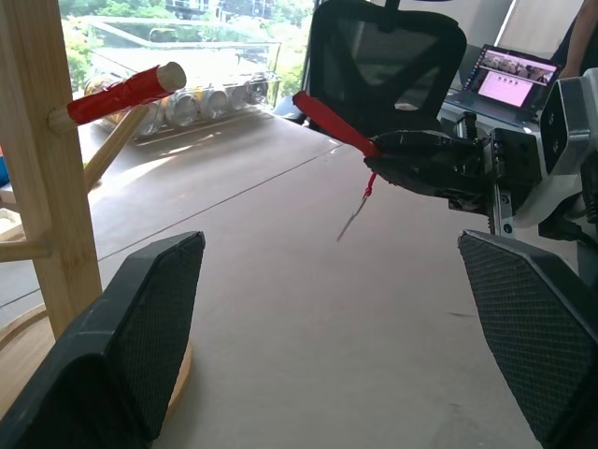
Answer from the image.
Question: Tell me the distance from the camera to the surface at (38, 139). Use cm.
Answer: 14

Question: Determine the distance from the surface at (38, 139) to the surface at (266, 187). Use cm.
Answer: 35

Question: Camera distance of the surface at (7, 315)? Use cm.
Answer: 26

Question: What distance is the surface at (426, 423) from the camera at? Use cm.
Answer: 25

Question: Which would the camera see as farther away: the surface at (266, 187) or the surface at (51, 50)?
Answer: surface at (266, 187)

